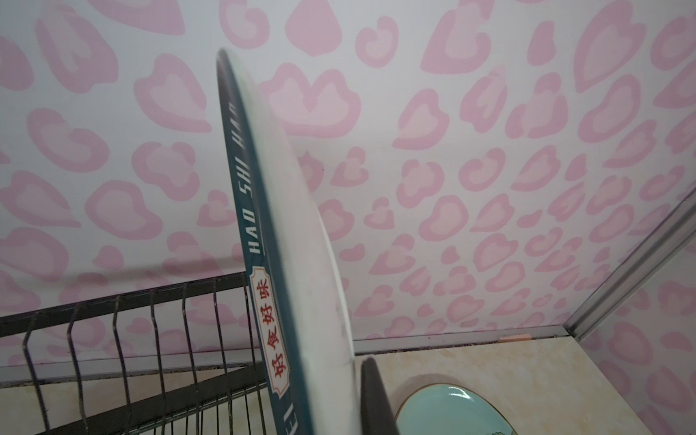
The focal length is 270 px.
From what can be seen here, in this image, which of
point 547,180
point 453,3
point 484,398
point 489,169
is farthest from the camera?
point 484,398

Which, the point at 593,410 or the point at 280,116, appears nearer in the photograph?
the point at 280,116

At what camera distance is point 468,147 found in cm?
32.5

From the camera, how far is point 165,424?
13.55 inches

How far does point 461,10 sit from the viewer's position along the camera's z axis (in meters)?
0.25

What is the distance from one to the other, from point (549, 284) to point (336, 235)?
427mm

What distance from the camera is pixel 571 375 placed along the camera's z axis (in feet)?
1.63

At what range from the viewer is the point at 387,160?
31.8 cm

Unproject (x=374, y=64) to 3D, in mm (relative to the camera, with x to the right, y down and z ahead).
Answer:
(25, -136, 262)

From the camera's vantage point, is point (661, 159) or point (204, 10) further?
point (661, 159)

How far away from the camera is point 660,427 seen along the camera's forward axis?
0.47 meters

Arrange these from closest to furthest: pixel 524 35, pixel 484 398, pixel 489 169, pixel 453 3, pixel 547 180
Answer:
pixel 453 3
pixel 524 35
pixel 489 169
pixel 547 180
pixel 484 398

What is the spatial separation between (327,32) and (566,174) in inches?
13.84

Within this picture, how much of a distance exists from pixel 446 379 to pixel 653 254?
0.41 metres

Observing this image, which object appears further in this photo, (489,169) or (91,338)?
(91,338)

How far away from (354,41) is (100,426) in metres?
0.47

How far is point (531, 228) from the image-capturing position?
418mm

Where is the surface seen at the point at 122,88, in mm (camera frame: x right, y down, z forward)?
(-198, -105, 237)

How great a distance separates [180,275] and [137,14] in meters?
0.27

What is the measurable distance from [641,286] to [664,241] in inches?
3.82

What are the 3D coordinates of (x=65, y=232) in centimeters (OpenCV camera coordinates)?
(-31.2, 1.6, 29.7)

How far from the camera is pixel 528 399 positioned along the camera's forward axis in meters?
0.45

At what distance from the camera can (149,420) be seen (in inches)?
12.98
